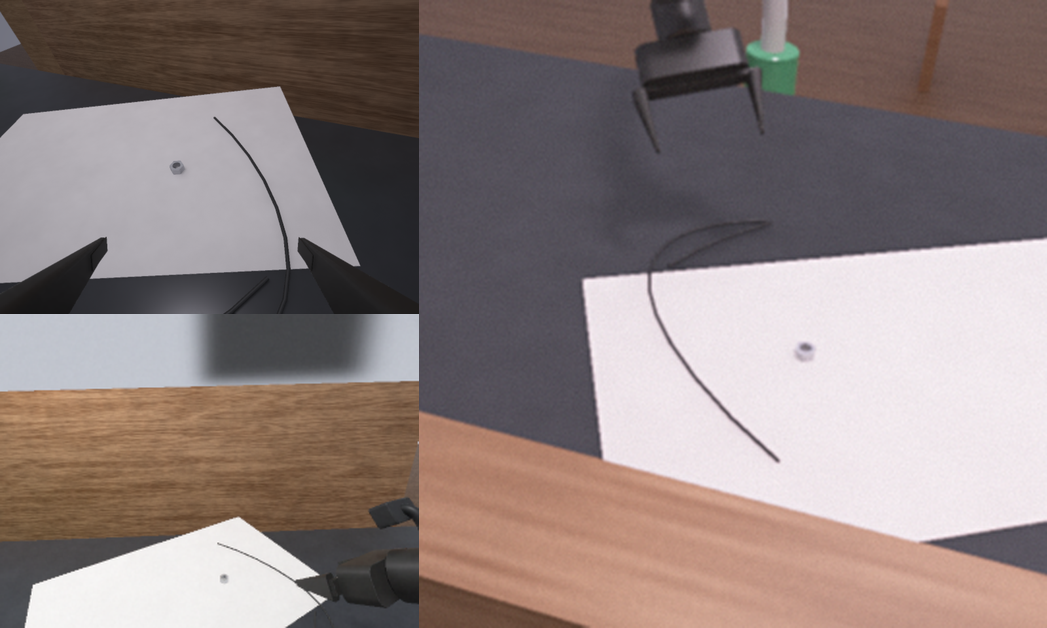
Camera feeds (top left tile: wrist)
Q1. Tell me the distance between the camera and the surface at (x=135, y=308). A rough figure will do.
A1. about 0.24 m

Q2. Estimate the distance from the camera to the surface at (x=229, y=16). A rough figure will do.
A2. about 0.67 m

Q3. I need to know which is nearer the camera, the nut located at (x=178, y=169) or the surface at (x=59, y=101).
A3. the nut located at (x=178, y=169)

Q4. What depth would a depth sensor at the camera report for the surface at (x=138, y=178)? A rough figure will do.
A4. about 0.36 m

Q5. Compared with the surface at (x=315, y=130), is the surface at (x=183, y=13) farther from the camera? Answer yes or no.
A5. yes

